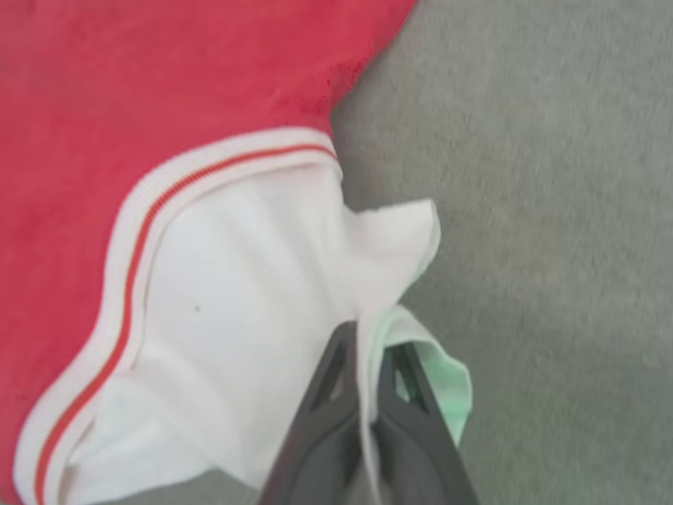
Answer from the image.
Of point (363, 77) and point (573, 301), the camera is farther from point (363, 77).
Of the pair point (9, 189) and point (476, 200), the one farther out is point (9, 189).
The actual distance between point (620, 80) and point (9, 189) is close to 26 cm.
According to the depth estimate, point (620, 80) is 20 cm from the camera.
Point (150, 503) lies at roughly 20 cm from the camera.
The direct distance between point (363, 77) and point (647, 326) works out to 15 cm.
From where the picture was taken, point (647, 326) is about 17 cm away.
